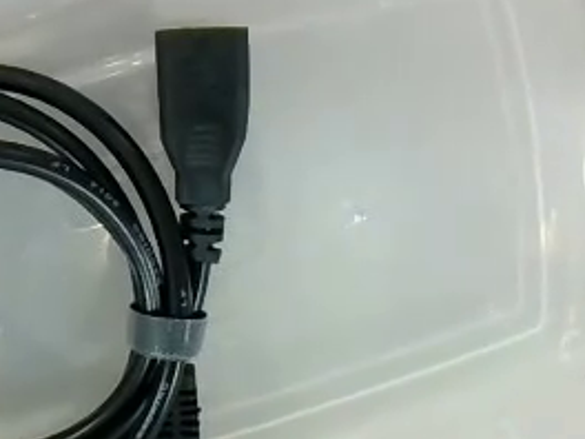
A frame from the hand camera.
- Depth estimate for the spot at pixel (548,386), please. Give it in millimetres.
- about 273 mm
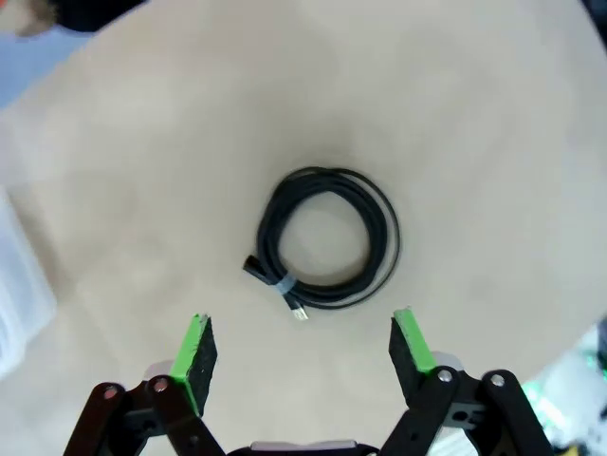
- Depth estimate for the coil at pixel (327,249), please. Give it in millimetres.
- about 320 mm
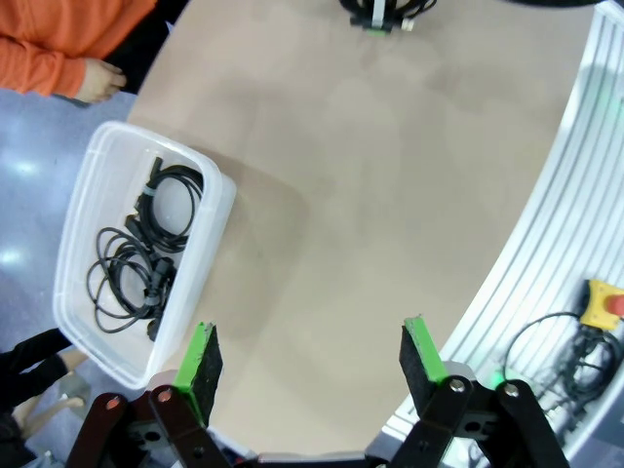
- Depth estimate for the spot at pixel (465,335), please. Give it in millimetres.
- about 574 mm
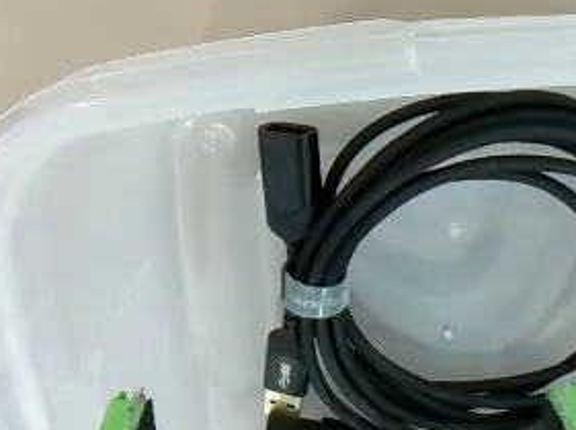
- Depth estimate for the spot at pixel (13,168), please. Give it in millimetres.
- about 116 mm
